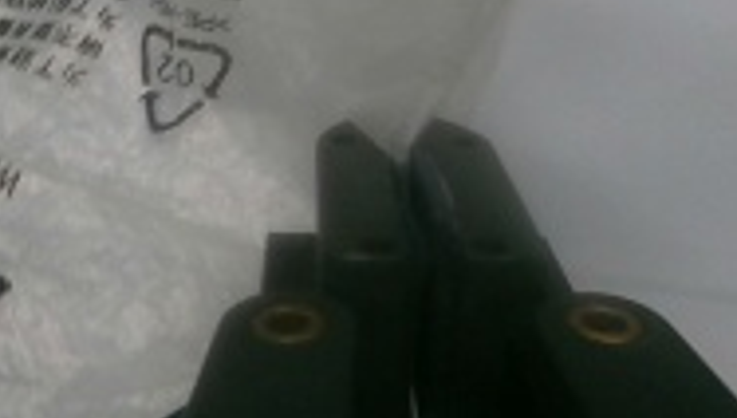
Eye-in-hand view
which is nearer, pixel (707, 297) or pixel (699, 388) pixel (699, 388)
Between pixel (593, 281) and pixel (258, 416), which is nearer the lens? pixel (258, 416)
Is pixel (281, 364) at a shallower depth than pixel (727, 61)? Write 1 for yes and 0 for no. 1
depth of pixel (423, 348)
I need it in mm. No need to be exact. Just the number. 86
